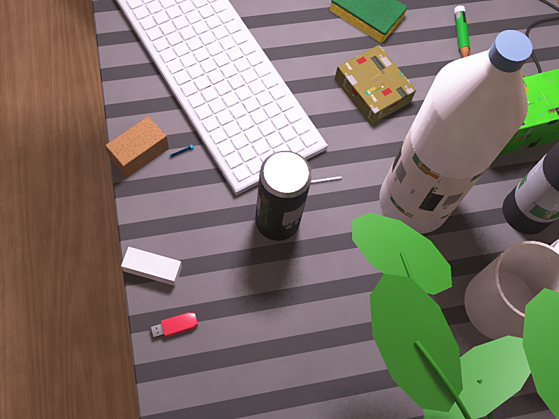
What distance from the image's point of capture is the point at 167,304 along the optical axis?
0.752 metres

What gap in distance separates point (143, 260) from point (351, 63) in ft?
1.182

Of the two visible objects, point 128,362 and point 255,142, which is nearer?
point 255,142

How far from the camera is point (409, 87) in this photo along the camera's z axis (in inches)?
33.46

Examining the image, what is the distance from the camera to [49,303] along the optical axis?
1525 mm

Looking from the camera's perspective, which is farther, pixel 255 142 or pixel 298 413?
pixel 255 142

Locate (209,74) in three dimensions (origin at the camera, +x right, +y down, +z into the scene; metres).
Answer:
(-0.089, -0.171, 0.853)

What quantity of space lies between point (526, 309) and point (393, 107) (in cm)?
43.9

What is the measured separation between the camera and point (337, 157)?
2.751 ft

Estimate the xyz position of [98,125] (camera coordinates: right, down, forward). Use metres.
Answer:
(-0.458, -0.213, 1.707)

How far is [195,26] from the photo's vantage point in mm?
879

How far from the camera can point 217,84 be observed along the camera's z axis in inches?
33.36

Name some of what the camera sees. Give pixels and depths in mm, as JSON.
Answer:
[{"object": "block", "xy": [151, 266], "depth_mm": 748}, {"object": "keyboard", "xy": [223, 84], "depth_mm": 848}, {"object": "can", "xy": [281, 194], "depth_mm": 669}, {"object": "mug", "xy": [516, 285], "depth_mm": 785}]

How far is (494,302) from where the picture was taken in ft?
2.290

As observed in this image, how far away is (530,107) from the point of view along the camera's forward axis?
805 mm

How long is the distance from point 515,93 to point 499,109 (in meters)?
0.018

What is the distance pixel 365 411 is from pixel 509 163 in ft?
1.193

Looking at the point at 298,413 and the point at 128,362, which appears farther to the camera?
the point at 128,362
